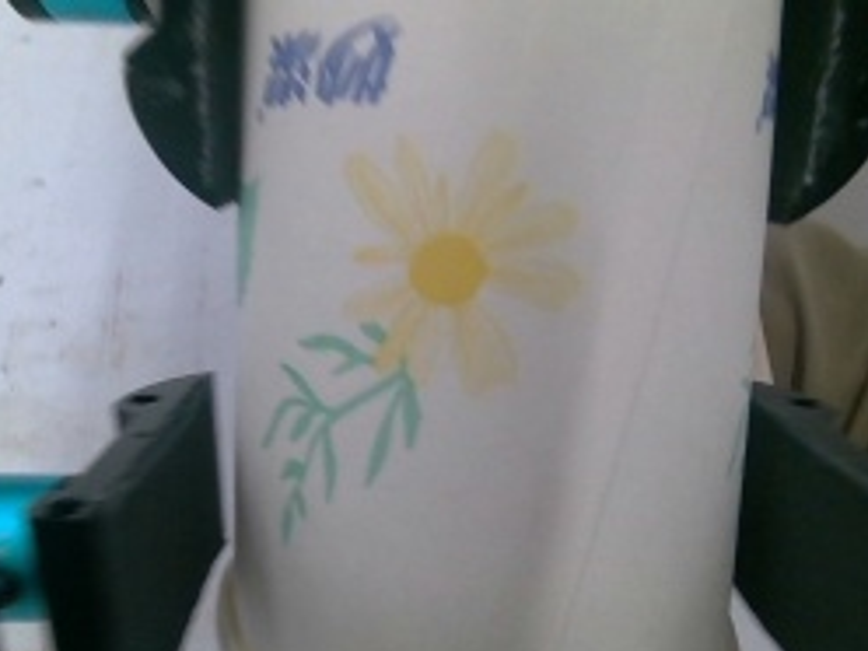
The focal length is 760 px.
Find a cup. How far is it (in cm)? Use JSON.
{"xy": [495, 435], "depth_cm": 6.7}
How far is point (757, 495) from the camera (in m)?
0.089
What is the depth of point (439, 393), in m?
0.067
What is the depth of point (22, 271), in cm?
20.7
